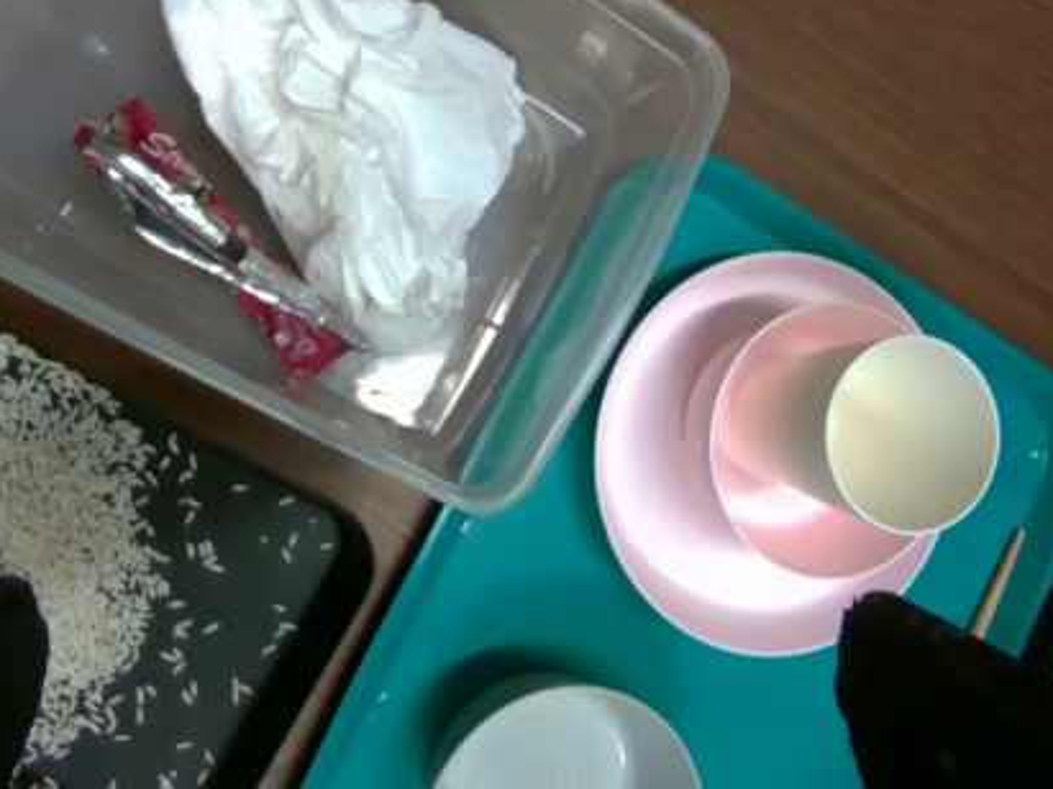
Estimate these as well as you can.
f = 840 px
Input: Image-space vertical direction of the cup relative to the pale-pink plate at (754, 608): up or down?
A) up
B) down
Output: A) up
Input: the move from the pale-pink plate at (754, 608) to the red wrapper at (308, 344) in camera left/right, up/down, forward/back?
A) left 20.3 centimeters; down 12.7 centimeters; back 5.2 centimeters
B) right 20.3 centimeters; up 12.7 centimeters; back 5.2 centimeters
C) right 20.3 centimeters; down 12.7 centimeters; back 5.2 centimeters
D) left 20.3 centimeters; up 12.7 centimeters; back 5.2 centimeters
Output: D) left 20.3 centimeters; up 12.7 centimeters; back 5.2 centimeters
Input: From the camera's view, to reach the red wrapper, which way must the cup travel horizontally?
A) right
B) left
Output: B) left
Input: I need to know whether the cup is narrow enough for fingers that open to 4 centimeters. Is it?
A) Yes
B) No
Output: B) No
